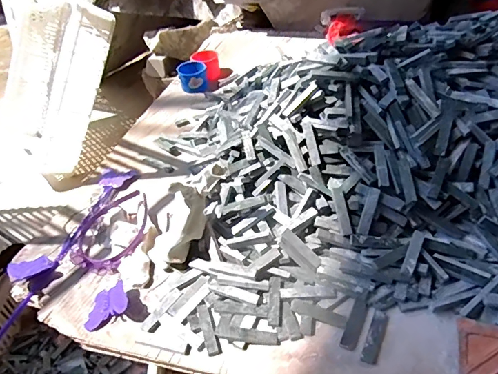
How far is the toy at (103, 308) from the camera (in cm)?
52.8
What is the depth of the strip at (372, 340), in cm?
46.7
